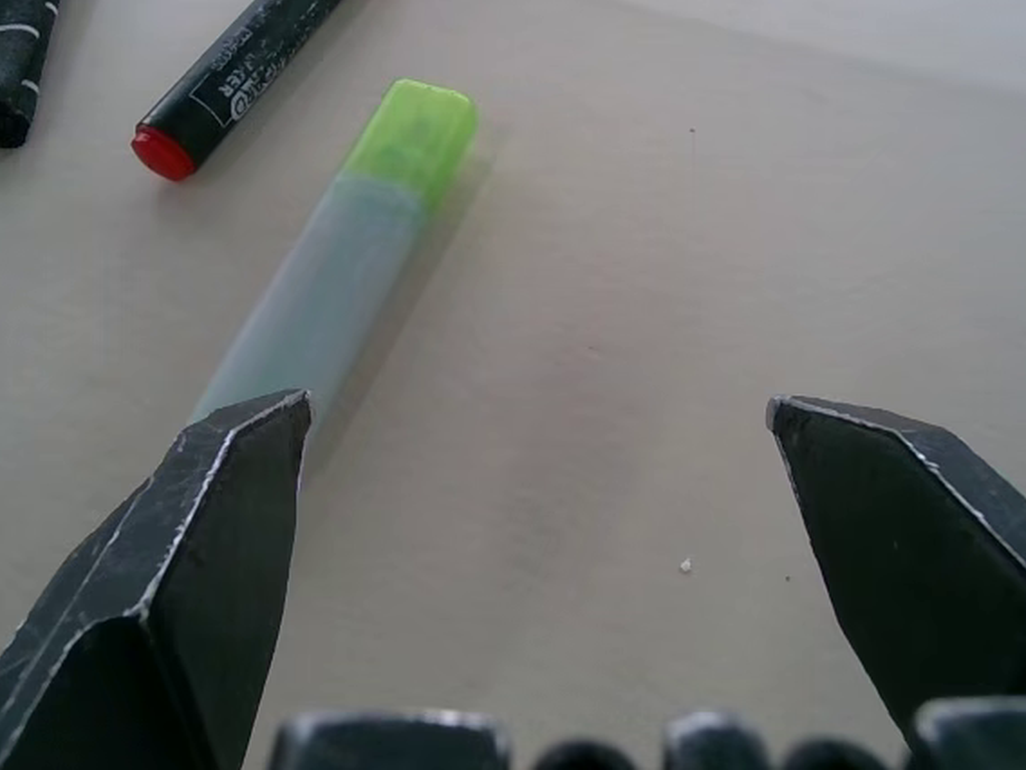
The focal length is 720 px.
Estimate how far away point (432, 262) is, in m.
0.177
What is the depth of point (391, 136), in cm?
18.4
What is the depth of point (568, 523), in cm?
14.3
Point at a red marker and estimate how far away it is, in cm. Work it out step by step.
Pixel: (194, 118)
Edges: (246, 11), (293, 55)
Size in the image = sqrt((293 - 246)^2 + (55 - 11)^2) = 64 px
Actual size ≈ 1.8 cm
Distance from the camera = focal length * actual size / size in the image = 720 * 1.8 / 64 = 20.2 cm
